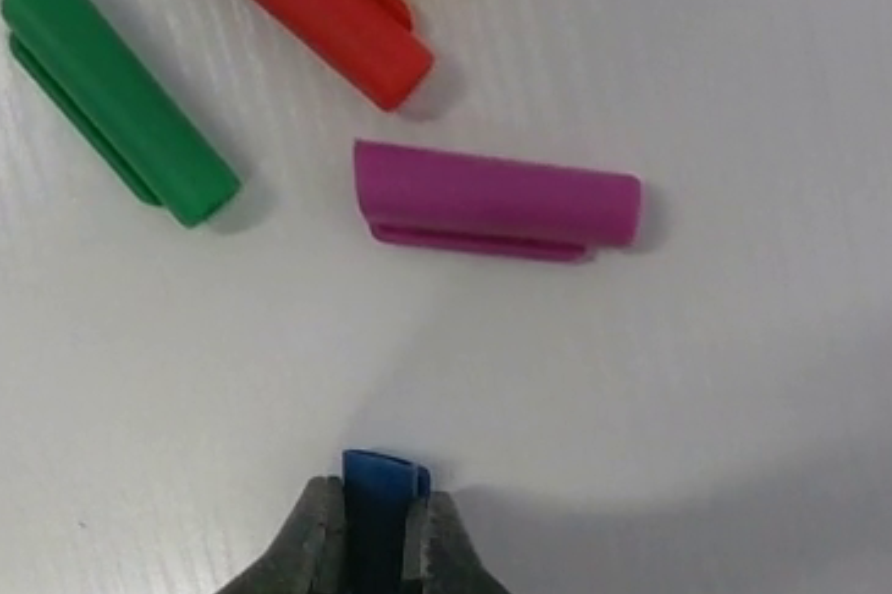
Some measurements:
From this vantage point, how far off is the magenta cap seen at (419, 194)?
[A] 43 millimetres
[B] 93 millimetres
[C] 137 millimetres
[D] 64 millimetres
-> [C]
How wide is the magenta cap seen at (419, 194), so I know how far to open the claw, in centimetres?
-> 1.4 centimetres
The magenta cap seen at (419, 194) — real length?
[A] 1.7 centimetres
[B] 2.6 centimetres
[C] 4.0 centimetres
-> [C]
